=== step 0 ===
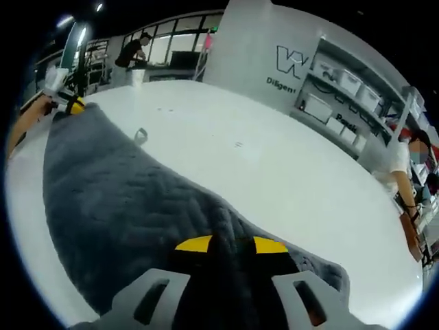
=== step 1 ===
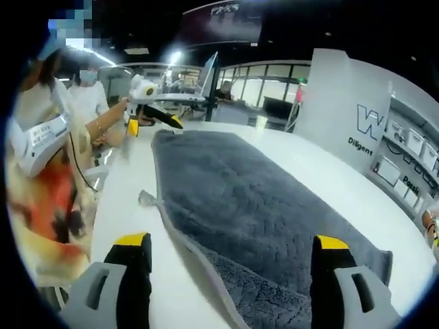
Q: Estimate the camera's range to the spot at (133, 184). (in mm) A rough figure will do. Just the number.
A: 219
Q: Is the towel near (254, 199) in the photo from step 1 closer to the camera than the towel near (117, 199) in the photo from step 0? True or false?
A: False.
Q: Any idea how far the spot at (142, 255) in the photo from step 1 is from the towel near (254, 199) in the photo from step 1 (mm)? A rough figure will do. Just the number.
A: 210
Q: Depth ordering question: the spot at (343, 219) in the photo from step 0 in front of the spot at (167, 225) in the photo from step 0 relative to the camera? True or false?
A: False.
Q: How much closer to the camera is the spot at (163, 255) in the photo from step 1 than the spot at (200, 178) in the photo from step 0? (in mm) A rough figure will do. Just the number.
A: 53
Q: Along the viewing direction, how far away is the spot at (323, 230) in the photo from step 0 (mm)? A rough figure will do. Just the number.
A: 167
